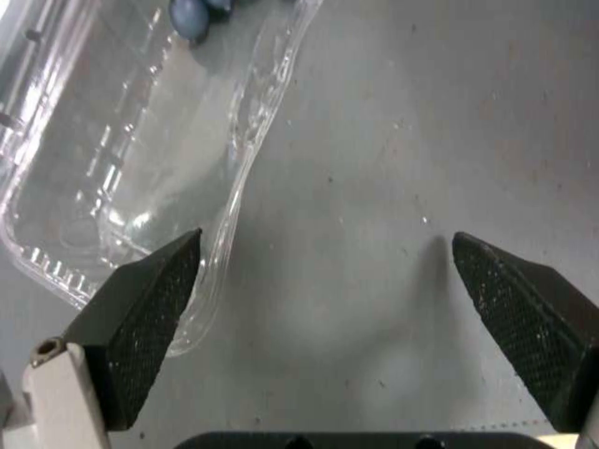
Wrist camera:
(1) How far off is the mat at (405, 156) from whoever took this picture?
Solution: 14.0 cm.
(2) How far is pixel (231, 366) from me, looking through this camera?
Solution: 13.0 cm.
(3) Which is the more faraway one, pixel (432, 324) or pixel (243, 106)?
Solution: Pixel (243, 106).
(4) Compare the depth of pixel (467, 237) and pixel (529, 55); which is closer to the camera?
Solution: Pixel (467, 237).
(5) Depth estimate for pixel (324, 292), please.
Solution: 13.2 cm.
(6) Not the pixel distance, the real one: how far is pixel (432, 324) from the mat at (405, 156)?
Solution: 5.7 cm.
